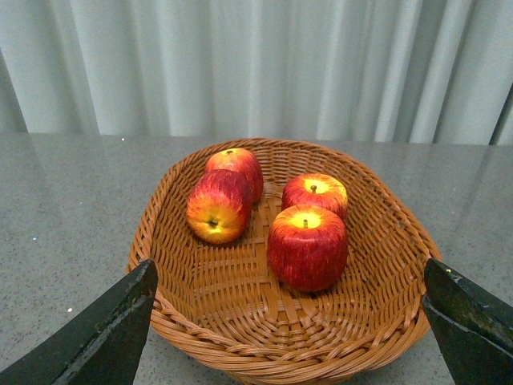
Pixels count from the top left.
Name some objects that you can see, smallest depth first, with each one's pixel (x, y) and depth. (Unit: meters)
red apple: [307, 249], 0.242 m
brown wicker basket: [223, 307], 0.258 m
red apple: [219, 209], 0.301 m
red apple: [318, 189], 0.313 m
red apple: [241, 160], 0.362 m
white curtain: [414, 70], 0.607 m

